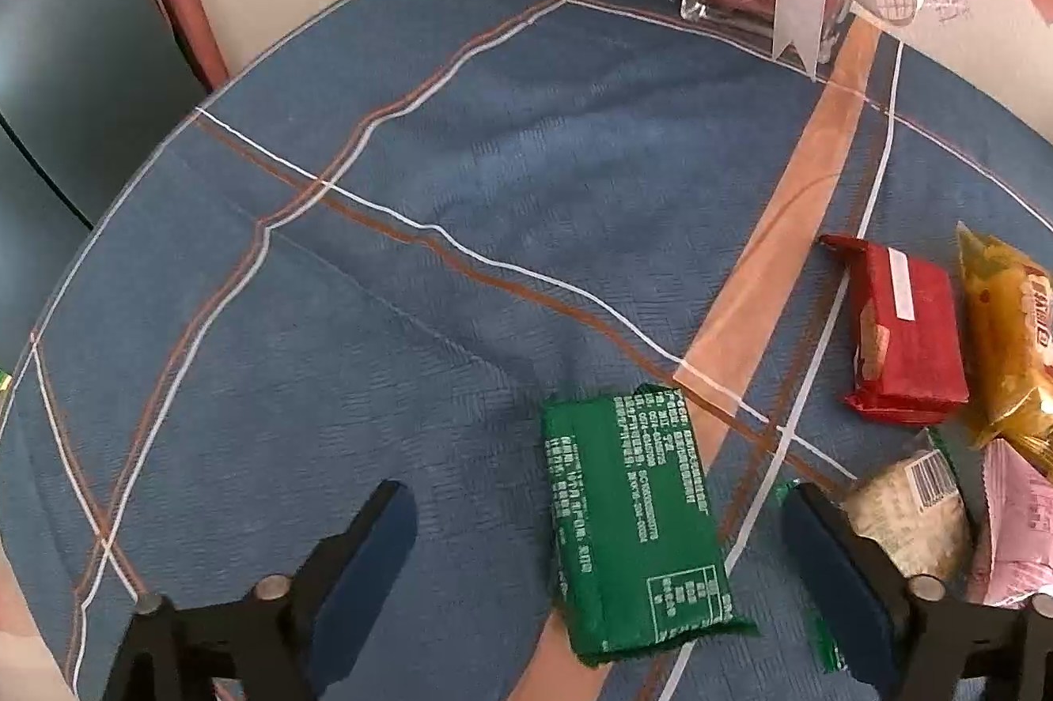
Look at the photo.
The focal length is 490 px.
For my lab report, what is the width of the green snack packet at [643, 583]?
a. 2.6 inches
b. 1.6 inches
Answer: b
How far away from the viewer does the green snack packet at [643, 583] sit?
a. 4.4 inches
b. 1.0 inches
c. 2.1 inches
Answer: a
